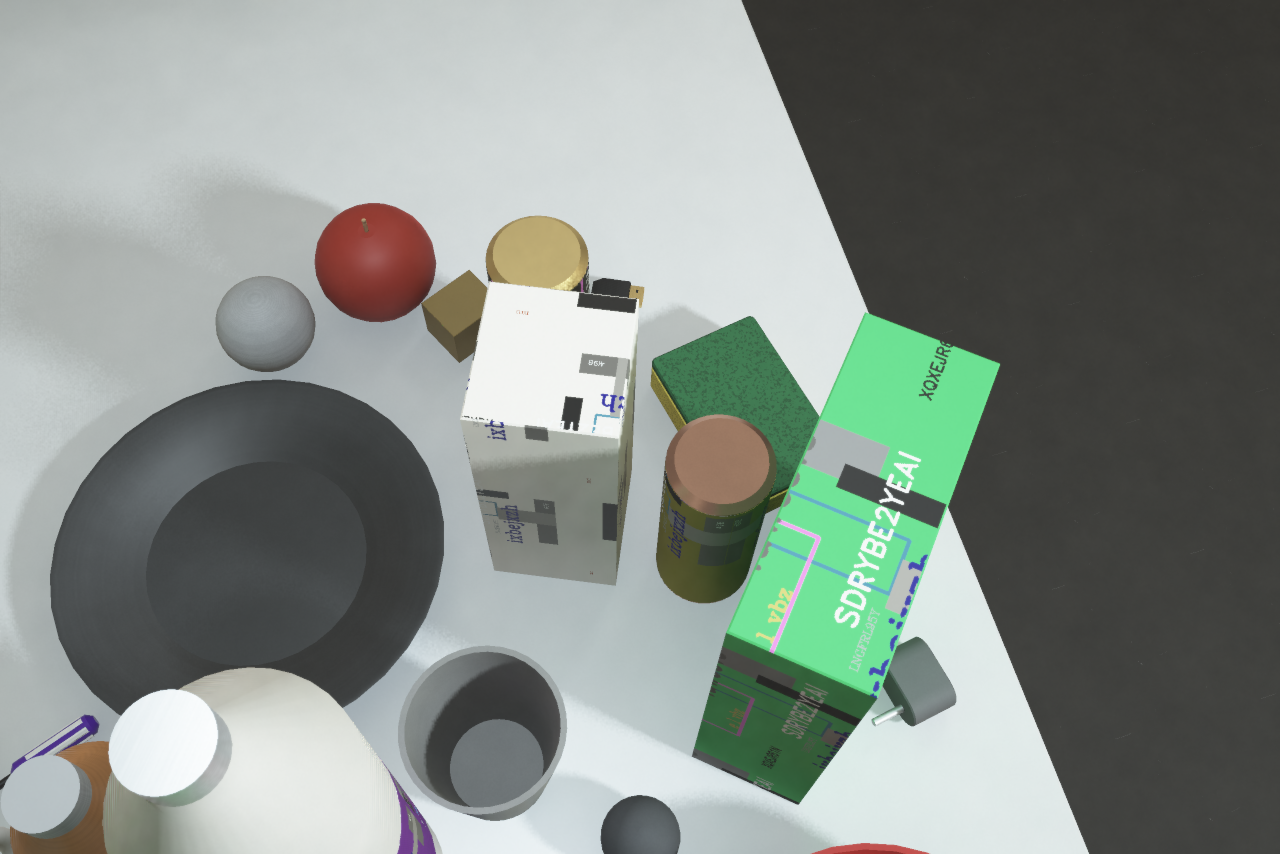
A string stretched from the spot at (1061,343) to the cup seen at (483,732) would measure 44.6 inches.
In camera coordinates, the bottle seen at (252,775) has a depth of 15.0 inches.
The estimated depth of the ball seen at (640,827) from the camera is 24.0 inches.
Looking at the spot at (1014,835) and the spot at (601,432), the camera sits closer to the spot at (601,432).
Depth comparison of the cup seen at (483,732) and the spot at (868,297): the farther is the spot at (868,297).
In camera coordinates, the screwdriver seen at (60,741) has a depth of 25.5 inches.
The spot at (128,774) is at a depth of 13.8 inches.
From the viewpoint of this photo, the spot at (851,258) is 64.2 inches away.
